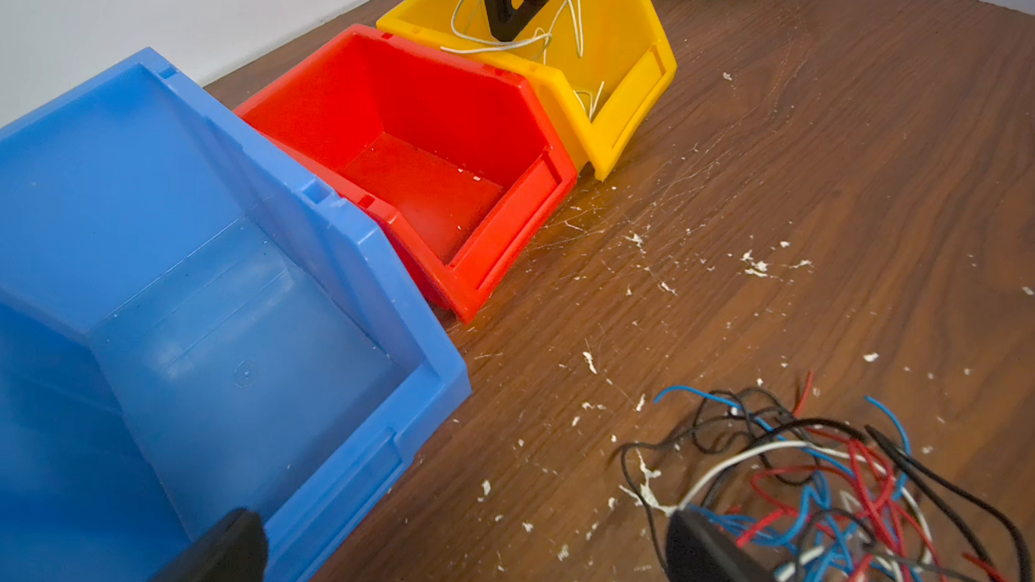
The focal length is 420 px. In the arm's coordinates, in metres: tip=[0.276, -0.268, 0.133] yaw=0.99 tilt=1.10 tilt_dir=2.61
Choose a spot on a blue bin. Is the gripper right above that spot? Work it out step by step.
Blue bin: pixel (312, 199)
Spot straight below the gripper: (482, 564)
Error right in the picture ≈ -0.057 m
Error up in the picture ≈ 0.106 m
Picture right, in the arm's axes = (cos(yaw), sin(yaw)) = (cos(0.99), sin(0.99)) = (0.549, 0.836)
Picture up, in the arm's axes = (-sin(yaw), cos(yaw)) = (-0.836, 0.549)
Move = error right × picture right + error up × picture up = -0.057 × (0.549, 0.836) + 0.106 × (-0.836, 0.549) = (-0.120, 0.011) m
New position = tip + move = (0.276, -0.268) + (-0.120, 0.011) = (0.156, -0.257) m
Length of the move = √((-0.120)² + 0.011²) = 0.121 m
Lined up (within 0.02 m)? 0.121 ≥ 0.02, so no
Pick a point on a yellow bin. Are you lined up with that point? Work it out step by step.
Yellow bin: pixel (635, 89)
Spot straight below the gripper: (482, 564)
Error right in the picture ≈ 0.118 m
Error up in the picture ≈ 0.254 m
Picture right, in the arm's axes = (cos(yaw), sin(yaw)) = (cos(0.99), sin(0.99)) = (0.549, 0.836)
Picture up, in the arm's axes = (-sin(yaw), cos(yaw)) = (-0.836, 0.549)
Move = error right × picture right + error up × picture up = 0.118 × (0.549, 0.836) + 0.254 × (-0.836, 0.549) = (-0.148, 0.238) m
New position = tip + move = (0.276, -0.268) + (-0.148, 0.238) = (0.128, -0.030) m
Length of the move = √((-0.148)² + 0.238²) = 0.280 m
Lined up (within 0.02 m)? 0.280 ≥ 0.02, so no
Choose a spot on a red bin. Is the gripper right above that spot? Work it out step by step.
Red bin: pixel (501, 261)
Spot straight below the gripper: (482, 564)
Error right in the picture ≈ 0.018 m
Error up in the picture ≈ 0.130 m
Picture right, in the arm's axes = (cos(yaw), sin(yaw)) = (cos(0.99), sin(0.99)) = (0.549, 0.836)
Picture up, in the arm's axes = (-sin(yaw), cos(yaw)) = (-0.836, 0.549)
Move = error right × picture right + error up × picture up = 0.018 × (0.549, 0.836) + 0.130 × (-0.836, 0.549) = (-0.099, 0.086) m
New position = tip + move = (0.276, -0.268) + (-0.099, 0.086) = (0.177, -0.182) m
Length of the move = √((-0.099)² + 0.086²) = 0.131 m
Lined up (within 0.02 m)? 0.131 ≥ 0.02, so no
